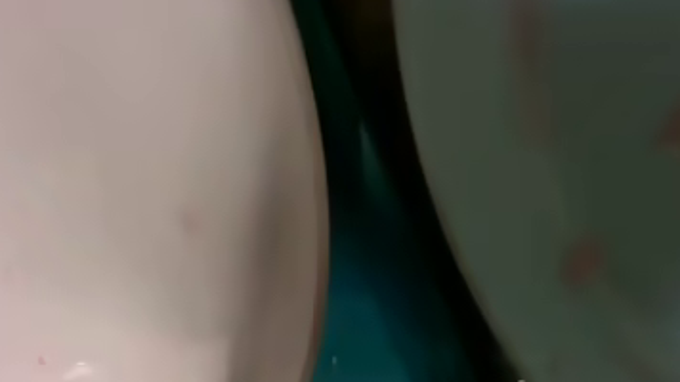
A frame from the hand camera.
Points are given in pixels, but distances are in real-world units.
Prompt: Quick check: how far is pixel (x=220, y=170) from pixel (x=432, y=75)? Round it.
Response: Approximately 4 centimetres.

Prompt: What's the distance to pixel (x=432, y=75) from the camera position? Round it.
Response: Close to 7 centimetres.

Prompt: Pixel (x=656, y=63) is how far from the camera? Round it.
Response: It's 8 centimetres away.

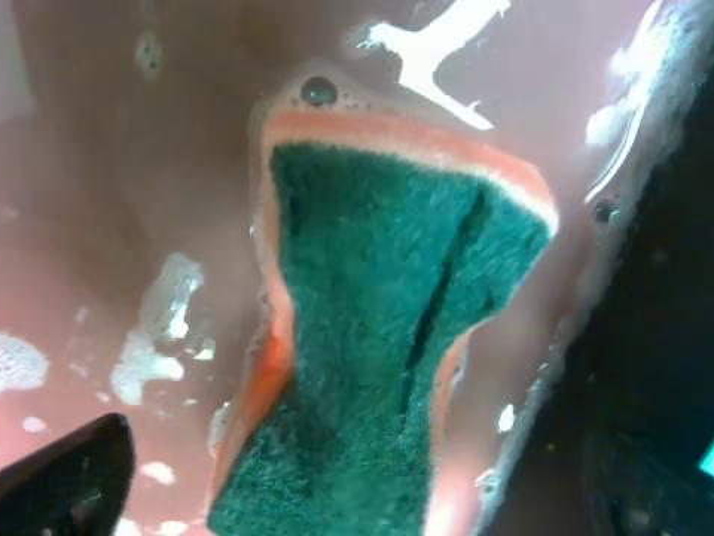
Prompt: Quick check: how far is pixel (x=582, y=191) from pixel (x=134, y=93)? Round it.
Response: Approximately 9 centimetres.

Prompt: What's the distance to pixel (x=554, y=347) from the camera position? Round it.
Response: Close to 11 centimetres.

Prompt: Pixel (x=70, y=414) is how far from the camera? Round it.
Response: It's 12 centimetres away.

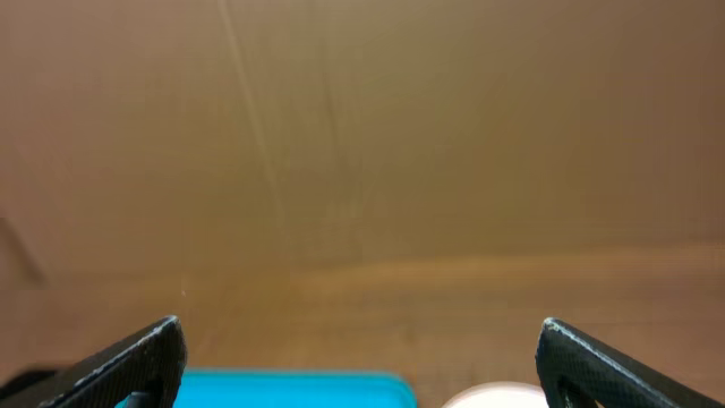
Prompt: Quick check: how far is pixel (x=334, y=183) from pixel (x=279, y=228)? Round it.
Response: Approximately 15 centimetres.

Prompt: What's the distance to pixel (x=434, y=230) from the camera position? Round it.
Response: Close to 65 centimetres.

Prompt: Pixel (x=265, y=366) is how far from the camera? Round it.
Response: It's 54 centimetres away.

